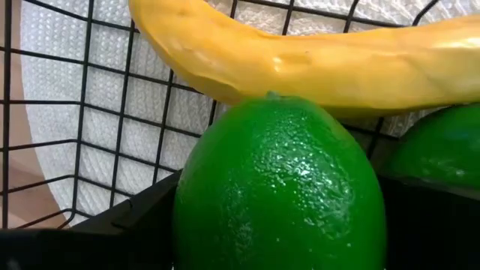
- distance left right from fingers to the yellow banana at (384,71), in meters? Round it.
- 0.04 meters to the right, roughly.
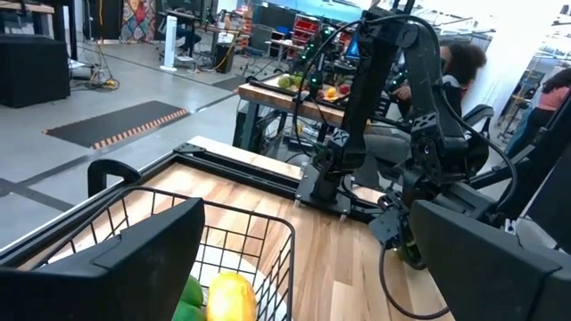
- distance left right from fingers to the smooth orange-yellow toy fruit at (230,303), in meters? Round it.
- 0.07 meters to the left, roughly.
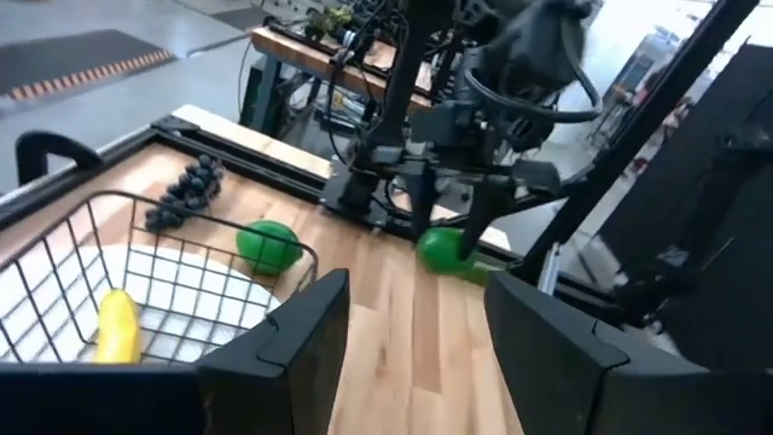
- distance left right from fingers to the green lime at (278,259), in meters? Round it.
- 0.16 meters to the left, roughly.
